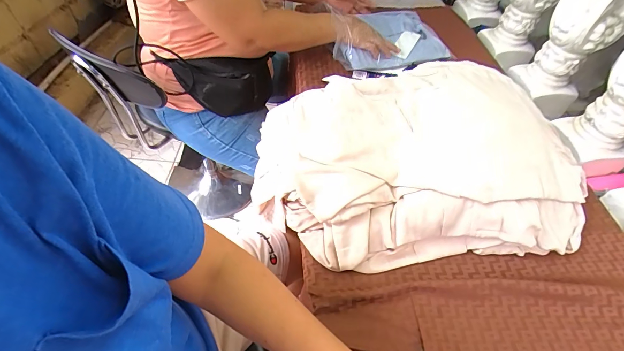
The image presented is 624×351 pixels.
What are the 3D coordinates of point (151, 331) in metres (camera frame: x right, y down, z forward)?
(-0.136, 0.132, 0.265)

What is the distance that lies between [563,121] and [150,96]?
941 mm

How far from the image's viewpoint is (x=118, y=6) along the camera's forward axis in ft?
5.697

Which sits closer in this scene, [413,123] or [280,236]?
[413,123]

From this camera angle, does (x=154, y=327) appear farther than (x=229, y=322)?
No

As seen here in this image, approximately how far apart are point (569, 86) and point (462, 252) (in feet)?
2.019

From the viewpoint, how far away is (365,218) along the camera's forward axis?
46.0 cm

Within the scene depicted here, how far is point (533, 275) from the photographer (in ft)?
1.607

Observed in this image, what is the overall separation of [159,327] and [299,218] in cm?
25.9

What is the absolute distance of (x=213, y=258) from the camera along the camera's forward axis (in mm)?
339

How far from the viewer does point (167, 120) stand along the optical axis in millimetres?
814

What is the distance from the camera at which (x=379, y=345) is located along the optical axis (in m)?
0.419

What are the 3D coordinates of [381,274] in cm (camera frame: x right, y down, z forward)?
(10.6, 15.1, 47.7)

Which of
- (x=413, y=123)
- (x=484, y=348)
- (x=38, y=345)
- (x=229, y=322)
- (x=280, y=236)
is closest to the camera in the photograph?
(x=38, y=345)

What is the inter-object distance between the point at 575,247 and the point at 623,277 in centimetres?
8.3

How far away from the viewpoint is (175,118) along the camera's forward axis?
0.803 metres

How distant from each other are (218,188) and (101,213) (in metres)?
1.058

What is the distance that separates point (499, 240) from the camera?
1.551 feet

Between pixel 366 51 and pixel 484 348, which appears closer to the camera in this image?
pixel 484 348

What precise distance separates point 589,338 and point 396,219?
30.8cm

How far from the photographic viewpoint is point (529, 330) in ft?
1.447

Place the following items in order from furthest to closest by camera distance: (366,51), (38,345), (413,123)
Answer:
(366,51) → (413,123) → (38,345)

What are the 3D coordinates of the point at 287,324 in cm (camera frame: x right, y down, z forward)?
(-2.7, 16.4, 34.4)
